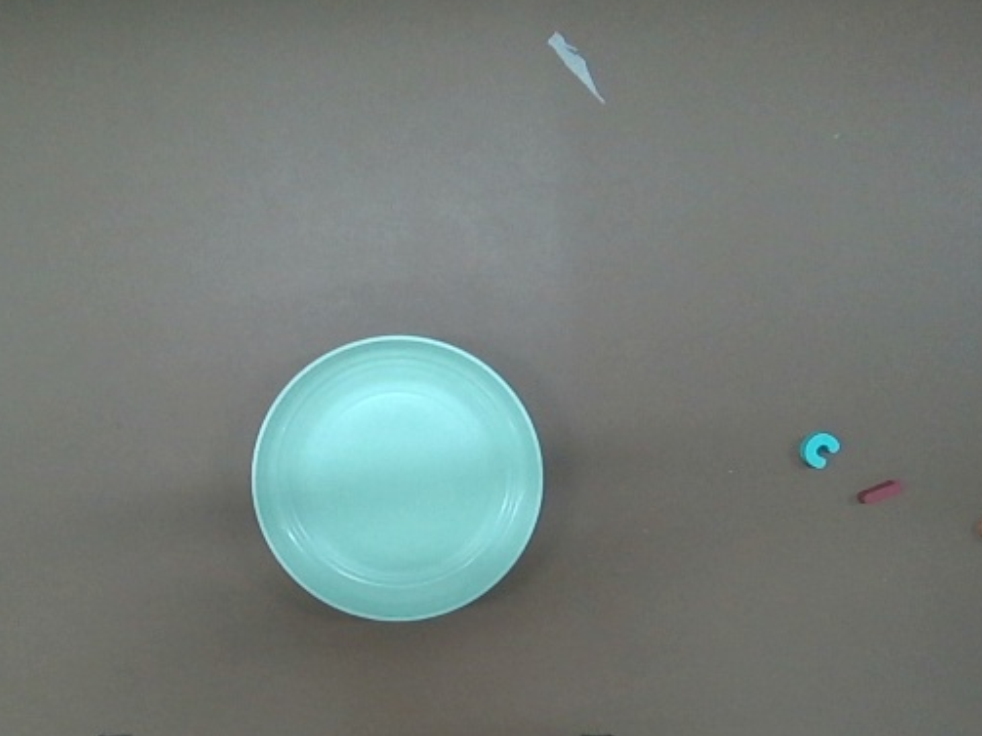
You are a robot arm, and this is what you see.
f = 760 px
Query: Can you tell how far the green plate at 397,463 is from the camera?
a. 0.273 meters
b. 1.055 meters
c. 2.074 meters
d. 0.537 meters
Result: d. 0.537 meters
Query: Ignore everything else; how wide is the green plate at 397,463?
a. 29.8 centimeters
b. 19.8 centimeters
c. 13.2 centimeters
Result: b. 19.8 centimeters
